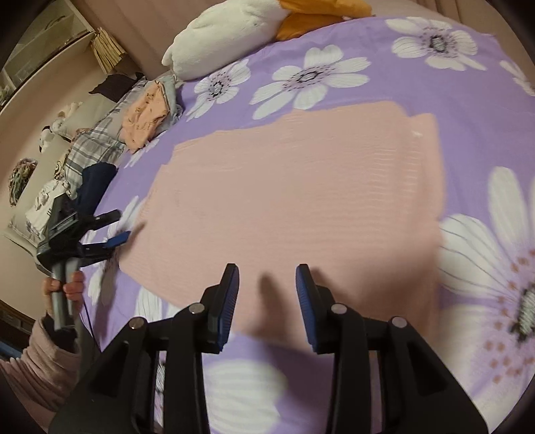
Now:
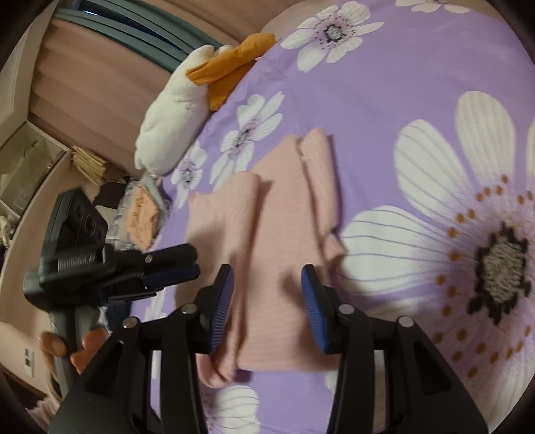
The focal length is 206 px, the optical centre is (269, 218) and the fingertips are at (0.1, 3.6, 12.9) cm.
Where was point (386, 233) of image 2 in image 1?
[476, 243]
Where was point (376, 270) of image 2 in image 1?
[463, 272]
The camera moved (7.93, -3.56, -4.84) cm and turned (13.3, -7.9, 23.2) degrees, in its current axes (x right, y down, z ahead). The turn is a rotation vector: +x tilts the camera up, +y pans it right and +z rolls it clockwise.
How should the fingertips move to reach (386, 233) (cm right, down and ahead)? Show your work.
Match in image 1: (476, 243)
Lens distortion: too large to triangulate
Estimated depth ≈ 11.5 cm
Right of the camera ≈ 7.4 cm
Down from the camera ≈ 0.9 cm
Offset = (right, down, depth) - fingertips = (7.4, 0.9, 11.5) - (0.1, 3.6, 12.9) = (7.3, -2.7, -1.4) cm
Between the fingers? no
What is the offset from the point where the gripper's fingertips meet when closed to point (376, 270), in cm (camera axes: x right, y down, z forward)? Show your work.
Match in image 1: (463, 272)
Lens distortion: too large to triangulate
Estimated depth ≈ 11.0 cm
Right of the camera ≈ 6.5 cm
Down from the camera ≈ 3.2 cm
Offset = (right, down, depth) - fingertips = (6.5, 3.2, 11.0) - (0.1, 3.6, 12.9) = (6.4, -0.4, -1.9) cm
Between the fingers? no
